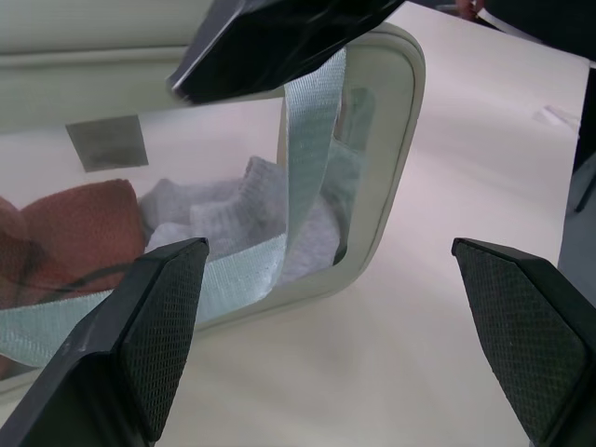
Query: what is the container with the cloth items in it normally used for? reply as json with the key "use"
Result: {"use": "holding or storing things"}
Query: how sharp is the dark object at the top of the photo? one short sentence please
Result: it looks a bit blurry.
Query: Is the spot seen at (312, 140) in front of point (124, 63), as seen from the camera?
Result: no
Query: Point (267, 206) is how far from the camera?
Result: about 188 mm
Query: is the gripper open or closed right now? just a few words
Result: it's open
